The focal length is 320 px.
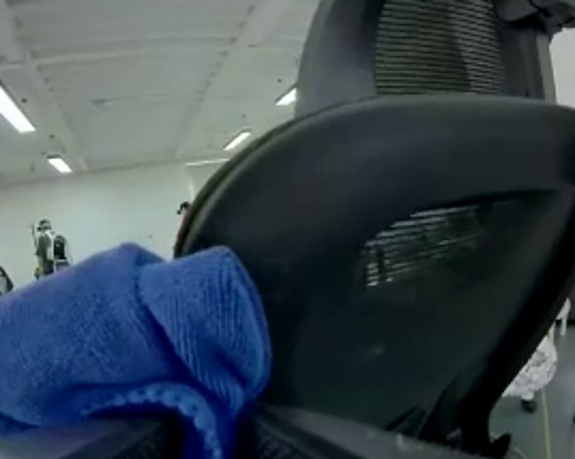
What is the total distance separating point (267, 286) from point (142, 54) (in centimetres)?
324.9

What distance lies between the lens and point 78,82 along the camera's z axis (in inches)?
104.82

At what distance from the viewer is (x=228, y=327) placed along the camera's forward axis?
9.4 centimetres

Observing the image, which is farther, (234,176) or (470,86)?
(470,86)

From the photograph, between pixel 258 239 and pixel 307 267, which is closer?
pixel 258 239

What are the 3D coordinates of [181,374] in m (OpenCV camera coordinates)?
(-0.031, 0.044, 0.088)

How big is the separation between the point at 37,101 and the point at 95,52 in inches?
42.93

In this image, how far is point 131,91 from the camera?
127.23 inches

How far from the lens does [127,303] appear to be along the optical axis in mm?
88

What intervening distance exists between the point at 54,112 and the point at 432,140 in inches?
165.08

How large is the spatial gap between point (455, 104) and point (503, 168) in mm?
36

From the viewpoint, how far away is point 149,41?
8.009 ft

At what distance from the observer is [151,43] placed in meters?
2.473

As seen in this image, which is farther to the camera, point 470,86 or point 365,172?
point 470,86

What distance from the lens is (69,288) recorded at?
0.088 m

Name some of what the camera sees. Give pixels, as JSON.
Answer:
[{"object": "chair", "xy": [449, 260]}]

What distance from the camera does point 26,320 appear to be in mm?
80

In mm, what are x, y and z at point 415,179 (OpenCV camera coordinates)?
(43, -17, 109)
